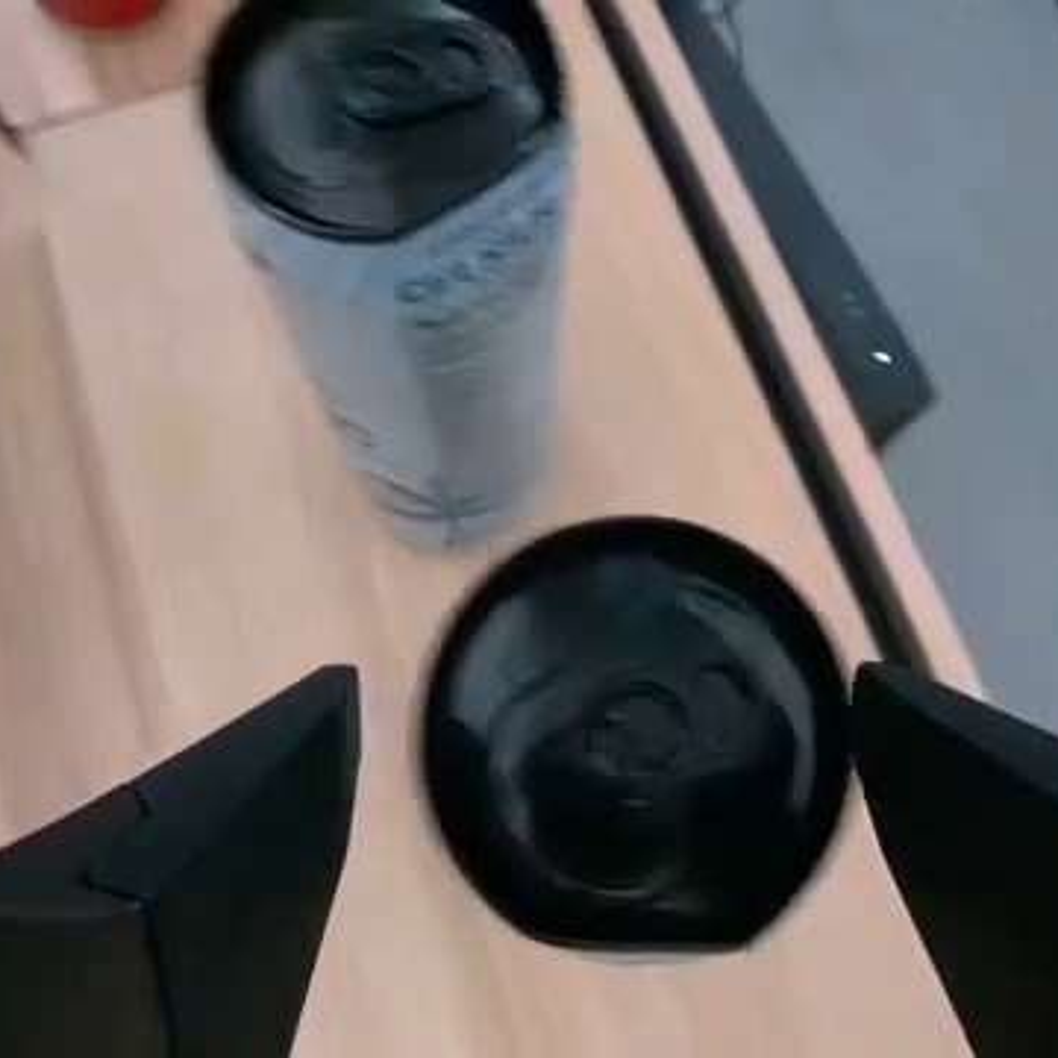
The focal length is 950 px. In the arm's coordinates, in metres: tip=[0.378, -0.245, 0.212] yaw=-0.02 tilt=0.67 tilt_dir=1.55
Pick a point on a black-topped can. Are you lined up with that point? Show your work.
Black-topped can: at (380, 104)
Going straight down, the gripper lands at: (619, 702)
Error right in the image ~ -0.033 m
Error up in the image ~ 0.087 m
Image right, in the arm's axes = (cos(yaw), sin(yaw)) = (cos(-0.02), sin(-0.02)) = (1.000, -0.020)
Image up, in the arm's axes = (-sin(yaw), cos(yaw)) = (0.020, 1.000)
Move = error right * image right + error up * image up = -0.033 * (1.000, -0.020) + 0.087 * (0.020, 1.000) = (-0.031, 0.088) m
Goal = tip + move = (0.378, -0.245) + (-0.031, 0.088) = (0.347, -0.157) m
Length of the move = sqrt((-0.031)**2 + 0.088**2) = 0.093 m
Lined up (within 0.02 m)? 0.093 >= 0.02, so no
